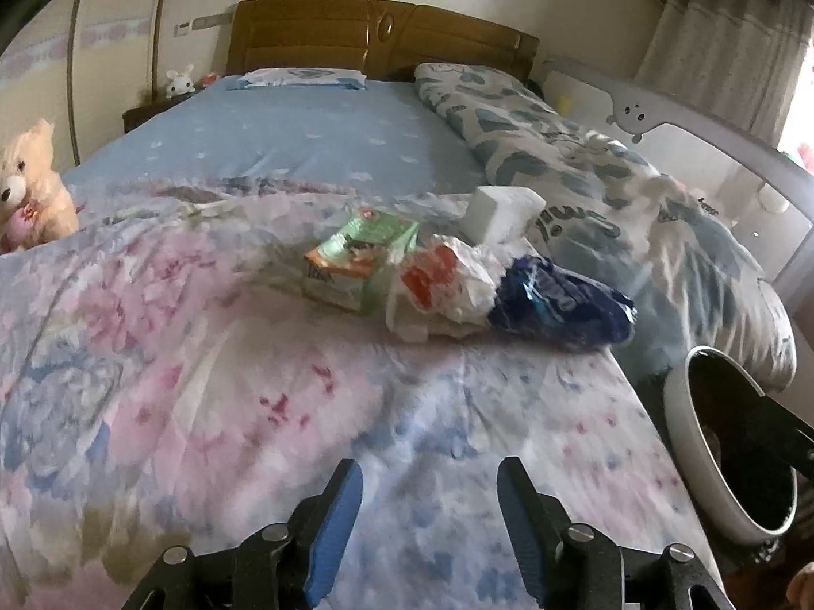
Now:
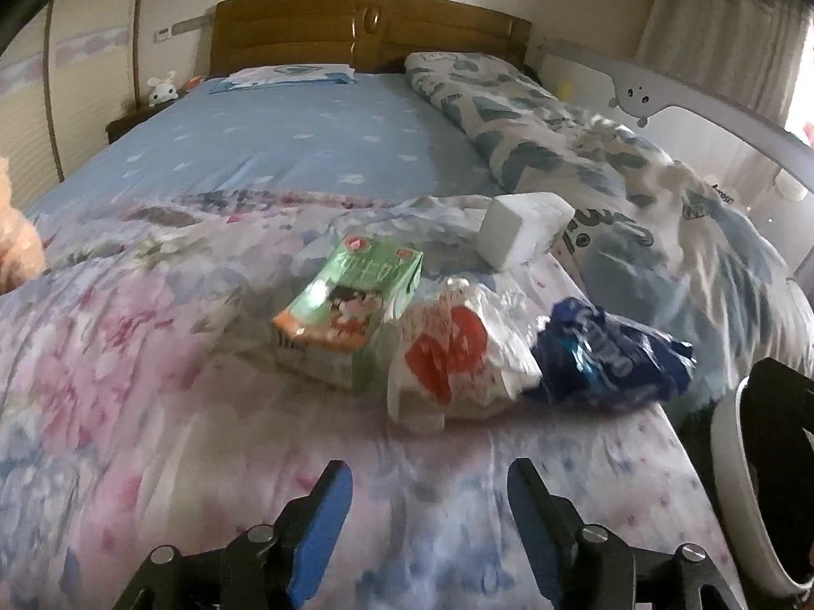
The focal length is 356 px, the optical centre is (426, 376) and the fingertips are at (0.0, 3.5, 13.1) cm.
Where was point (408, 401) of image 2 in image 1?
[401, 313]
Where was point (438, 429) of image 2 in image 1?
[422, 339]
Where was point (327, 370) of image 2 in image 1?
[342, 295]
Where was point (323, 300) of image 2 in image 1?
[342, 248]
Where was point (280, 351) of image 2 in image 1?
[307, 282]
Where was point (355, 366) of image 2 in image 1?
[363, 293]
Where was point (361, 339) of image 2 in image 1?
[370, 270]
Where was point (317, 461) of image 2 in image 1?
[329, 355]
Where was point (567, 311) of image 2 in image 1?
[523, 261]
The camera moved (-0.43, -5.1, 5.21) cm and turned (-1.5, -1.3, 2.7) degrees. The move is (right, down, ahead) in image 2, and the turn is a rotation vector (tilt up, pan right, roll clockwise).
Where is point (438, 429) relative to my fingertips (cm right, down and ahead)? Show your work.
Match in image 1: (422, 339)
Lens distortion: small
Corrected for the turn = (422, 339) rotated by (1.5, 1.3, -2.7) degrees = (428, 330)
Disparity in y = 330 − 429 = -99 px
Pixels from centre = 330 − 376 = -46 px
Depth = (focal length × move down − pixels from centre × move ahead) / disparity = (356 × (-5.1) − (-46) × 5.21) / (-99) = (-1815.6 − (-239.66)) / (-99) = -1575.94 / (-99) = 15.9 cm
Right of the camera = (x − centre x) × depth / focal length = (438 − 426) × 15.9 / 356 = 0.5 cm
Down from the camera = (y − centre y) × depth / focal length = (429 − 376) × 15.9 / 356 = 2.4 cm
Offset = (right, down, depth) − fingertips = (0.5, 2.4, 15.9) − (0.0, 3.5, 13.1) = (0.5, -1.1, 2.8) cm
Would the fingertips close on that exact spot? no
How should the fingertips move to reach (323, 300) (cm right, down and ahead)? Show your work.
Match in image 1: (342, 248)
Lens distortion: too large to triangulate
Estimated depth ≈ 16.4 cm
Right of the camera ≈ -5.0 cm
Down from the camera ≈ -3.7 cm
Offset = (right, down, depth) − fingertips = (-5.0, -3.7, 16.4) − (0.0, 3.5, 13.1) = (-5.0, -7.2, 3.3) cm
Would the fingertips close on that exact spot? no
